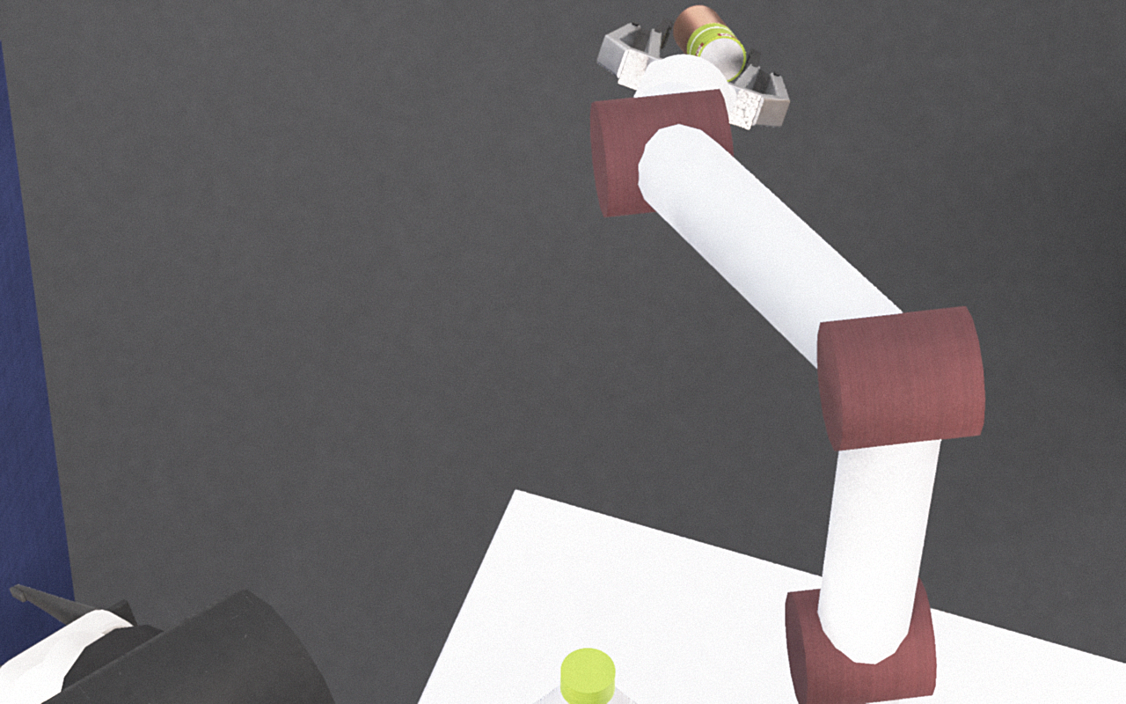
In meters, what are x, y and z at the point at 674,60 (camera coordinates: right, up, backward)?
(0.069, 0.180, -2.620)

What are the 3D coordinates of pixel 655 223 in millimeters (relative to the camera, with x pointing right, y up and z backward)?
(86, 119, -3946)

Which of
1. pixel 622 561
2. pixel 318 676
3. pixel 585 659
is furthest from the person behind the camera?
pixel 622 561

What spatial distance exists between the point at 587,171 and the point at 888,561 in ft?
5.54

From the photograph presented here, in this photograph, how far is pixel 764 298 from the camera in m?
2.33

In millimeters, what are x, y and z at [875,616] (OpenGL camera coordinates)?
(175, -148, -2376)

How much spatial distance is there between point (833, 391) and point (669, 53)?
6.206 feet

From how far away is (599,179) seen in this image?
99.30 inches

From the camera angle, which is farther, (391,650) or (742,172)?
(391,650)

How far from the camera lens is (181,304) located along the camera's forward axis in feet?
12.72

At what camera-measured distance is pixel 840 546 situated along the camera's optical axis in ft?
7.67

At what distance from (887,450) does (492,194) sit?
1.75 m

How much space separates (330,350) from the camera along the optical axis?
12.612 ft

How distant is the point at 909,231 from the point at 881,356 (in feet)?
5.75

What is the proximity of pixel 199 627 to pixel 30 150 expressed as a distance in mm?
1939

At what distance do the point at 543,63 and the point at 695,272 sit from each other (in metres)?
0.30

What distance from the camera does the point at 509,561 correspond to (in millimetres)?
2728

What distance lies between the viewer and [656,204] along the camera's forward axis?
2466 mm

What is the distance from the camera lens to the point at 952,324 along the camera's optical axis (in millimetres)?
2212

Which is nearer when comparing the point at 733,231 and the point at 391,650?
the point at 733,231

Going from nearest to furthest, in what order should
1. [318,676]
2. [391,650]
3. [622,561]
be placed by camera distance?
[318,676]
[622,561]
[391,650]

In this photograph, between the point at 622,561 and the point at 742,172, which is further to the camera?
the point at 622,561

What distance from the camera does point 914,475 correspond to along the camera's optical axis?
2265 millimetres
